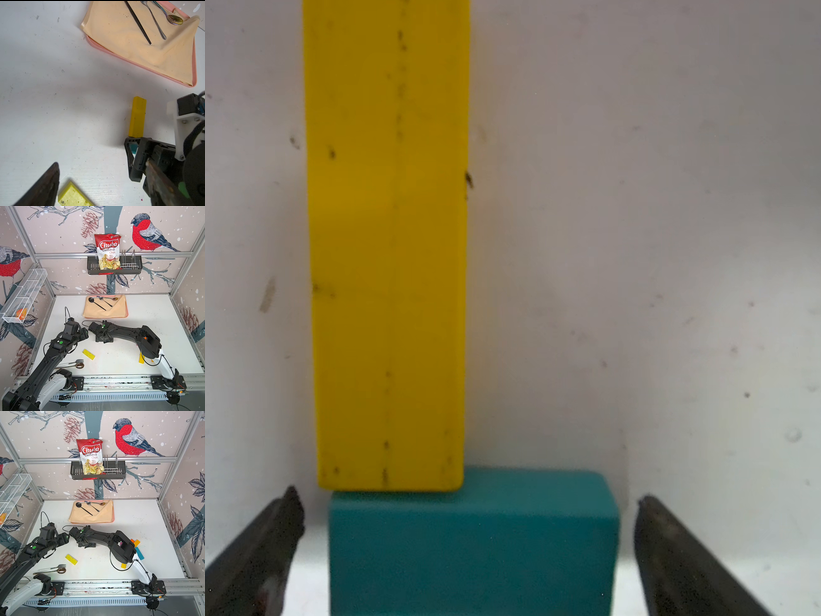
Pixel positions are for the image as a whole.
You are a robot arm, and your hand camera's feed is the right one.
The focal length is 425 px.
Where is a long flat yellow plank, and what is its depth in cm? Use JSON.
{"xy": [389, 230], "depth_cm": 7.8}
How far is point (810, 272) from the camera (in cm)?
9.2
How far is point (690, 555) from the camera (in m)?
0.073
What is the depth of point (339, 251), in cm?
7.9
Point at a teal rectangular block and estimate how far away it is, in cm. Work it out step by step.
Pixel: (470, 551)
Endpoints: (328, 547), (617, 554)
Size in the image = sqrt((617 - 328)**2 + (554 - 547)**2) = 289 px
Real size ~ 5.9 cm
Depth = focal length * real size / size in the image = 425 * 5.9 / 289 = 8.7 cm
